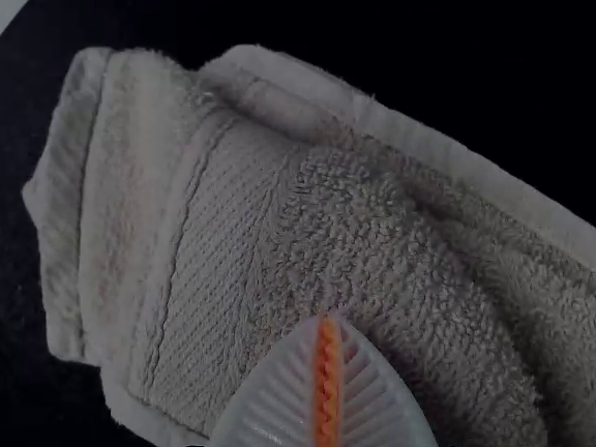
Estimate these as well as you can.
what depth is pixel column 77, row 7 at
[millimeters] Reply in plain English.
Pixel column 77, row 7 sits about 345mm away.
Estimate, in the real 3D scene, the distance from pixel column 30, row 13 to pixel column 29, row 80. [millimeters] Reply in plain English.
It's about 111mm.
Of pixel column 12, row 173 and pixel column 30, row 13, which is a longer way from the camera? Reply in plain English.
Pixel column 30, row 13 is the more distant one.
Give the 3D distance separating pixel column 12, row 173 and pixel column 28, row 125. [millimeters] Reply in plain English.
About 33mm.
